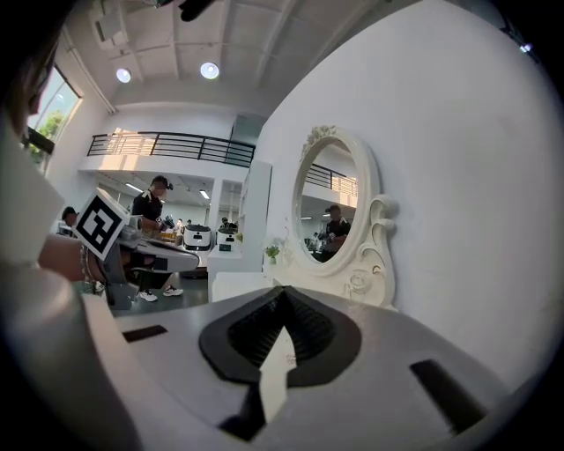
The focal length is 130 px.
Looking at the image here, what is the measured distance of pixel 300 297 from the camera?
86mm

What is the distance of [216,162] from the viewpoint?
10.856 ft

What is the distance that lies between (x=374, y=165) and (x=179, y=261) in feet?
1.74

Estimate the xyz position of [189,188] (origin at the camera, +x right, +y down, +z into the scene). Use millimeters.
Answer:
(-3404, -1192, 4190)

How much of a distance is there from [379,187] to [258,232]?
129.3 cm

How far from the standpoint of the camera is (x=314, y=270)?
1.728ft

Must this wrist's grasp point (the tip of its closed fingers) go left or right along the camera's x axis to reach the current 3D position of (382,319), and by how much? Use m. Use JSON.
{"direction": "right", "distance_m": 0.062}

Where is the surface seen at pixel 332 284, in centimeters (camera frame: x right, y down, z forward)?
(17.8, 22.9, 43.4)

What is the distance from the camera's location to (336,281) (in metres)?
0.42

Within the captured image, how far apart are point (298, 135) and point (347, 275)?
1051mm

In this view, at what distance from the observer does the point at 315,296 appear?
88 millimetres

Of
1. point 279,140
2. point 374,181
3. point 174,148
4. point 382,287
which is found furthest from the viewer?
point 174,148

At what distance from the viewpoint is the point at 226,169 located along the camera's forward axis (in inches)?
133.51

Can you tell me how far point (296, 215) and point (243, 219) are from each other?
0.94 meters

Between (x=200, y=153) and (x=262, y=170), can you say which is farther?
(x=200, y=153)

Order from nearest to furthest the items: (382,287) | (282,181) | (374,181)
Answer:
(382,287), (374,181), (282,181)

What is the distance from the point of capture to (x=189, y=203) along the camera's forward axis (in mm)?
5232

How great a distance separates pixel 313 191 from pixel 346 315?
683 millimetres

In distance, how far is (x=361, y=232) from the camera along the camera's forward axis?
0.34 metres

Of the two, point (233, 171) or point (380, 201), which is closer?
point (380, 201)

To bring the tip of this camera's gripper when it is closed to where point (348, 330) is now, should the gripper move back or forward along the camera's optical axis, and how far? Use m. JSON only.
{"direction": "back", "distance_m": 0.057}

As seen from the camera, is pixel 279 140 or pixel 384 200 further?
pixel 279 140

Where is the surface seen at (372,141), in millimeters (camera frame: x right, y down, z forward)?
(320, -288, 380)

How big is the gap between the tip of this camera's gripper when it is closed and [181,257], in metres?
0.16

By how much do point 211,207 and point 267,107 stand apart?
3.94 metres

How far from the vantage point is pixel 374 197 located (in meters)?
0.32

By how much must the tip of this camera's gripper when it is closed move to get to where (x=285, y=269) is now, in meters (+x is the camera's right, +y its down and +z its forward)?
(0.019, 0.242, 0.670)
